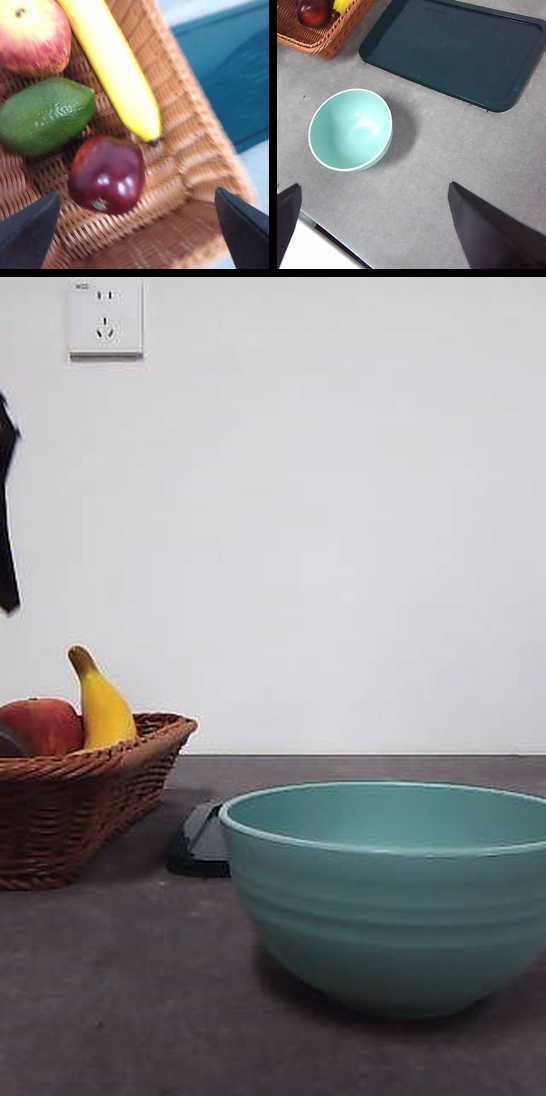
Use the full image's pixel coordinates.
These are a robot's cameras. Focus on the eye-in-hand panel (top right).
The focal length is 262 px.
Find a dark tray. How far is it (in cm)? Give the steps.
Position in the image: (457, 45)
Edges: (382, 14), (533, 72)
Size in the image = sqrt((533 - 382)**2 + (72 - 14)**2) = 162 px
Actual size ~ 26.8 cm
Distance = focal length * actual size / size in the image = 262 * 26.8 / 162 = 43.3 cm
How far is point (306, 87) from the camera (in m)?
0.473
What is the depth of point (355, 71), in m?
0.455
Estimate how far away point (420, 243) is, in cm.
31.9
